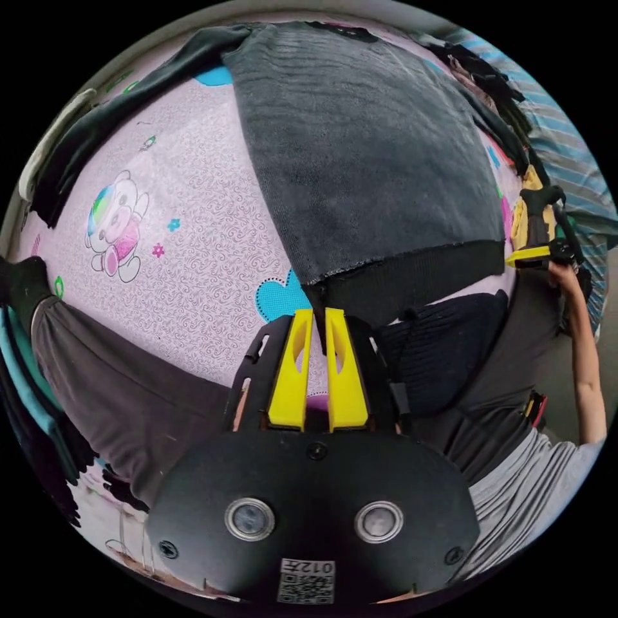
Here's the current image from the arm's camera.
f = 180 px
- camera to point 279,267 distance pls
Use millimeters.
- About 193 millimeters from the camera.
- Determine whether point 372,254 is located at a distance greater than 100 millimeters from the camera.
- Yes
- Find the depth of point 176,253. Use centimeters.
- Estimated at 16.3 centimeters.
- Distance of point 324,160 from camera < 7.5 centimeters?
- No
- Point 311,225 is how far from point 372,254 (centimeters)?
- roughly 7.7 centimeters
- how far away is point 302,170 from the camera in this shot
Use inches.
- I'd say 6.3 inches.
